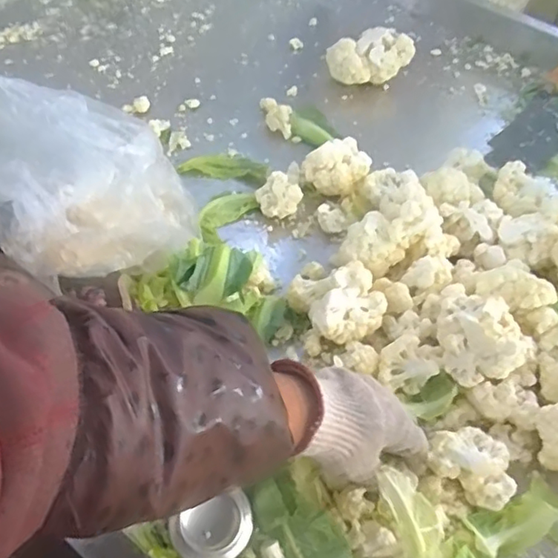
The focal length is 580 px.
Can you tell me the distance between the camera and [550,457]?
53.3cm

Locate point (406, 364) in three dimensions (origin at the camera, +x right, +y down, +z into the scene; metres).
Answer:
(0.128, 0.086, 0.585)

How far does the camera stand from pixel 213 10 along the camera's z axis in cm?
102.2

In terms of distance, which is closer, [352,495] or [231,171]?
[352,495]

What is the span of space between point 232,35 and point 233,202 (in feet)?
1.27

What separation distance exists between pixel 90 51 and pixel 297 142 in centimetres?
39.0

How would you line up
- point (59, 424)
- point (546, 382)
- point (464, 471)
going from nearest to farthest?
point (59, 424) → point (464, 471) → point (546, 382)

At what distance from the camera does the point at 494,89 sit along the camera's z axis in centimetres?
91.7

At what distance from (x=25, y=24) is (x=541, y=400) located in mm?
948

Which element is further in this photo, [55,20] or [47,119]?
[55,20]

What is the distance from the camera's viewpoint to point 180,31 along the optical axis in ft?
3.25

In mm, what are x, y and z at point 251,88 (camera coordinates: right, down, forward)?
(-42, -294, 902)

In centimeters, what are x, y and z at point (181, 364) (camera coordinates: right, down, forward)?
(-5.6, 4.9, 33.4)

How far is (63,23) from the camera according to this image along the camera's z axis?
964 mm

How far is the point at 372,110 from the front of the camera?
90.7cm

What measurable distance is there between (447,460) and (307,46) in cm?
71.2

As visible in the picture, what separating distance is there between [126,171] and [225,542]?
0.34m

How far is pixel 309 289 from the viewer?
0.65 meters

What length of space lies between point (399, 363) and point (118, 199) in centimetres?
32.1

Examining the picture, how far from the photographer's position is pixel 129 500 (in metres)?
0.31

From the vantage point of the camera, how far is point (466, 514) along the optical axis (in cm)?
51.8

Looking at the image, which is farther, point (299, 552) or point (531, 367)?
point (531, 367)

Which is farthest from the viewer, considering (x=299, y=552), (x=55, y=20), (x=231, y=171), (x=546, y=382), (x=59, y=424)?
(x=55, y=20)
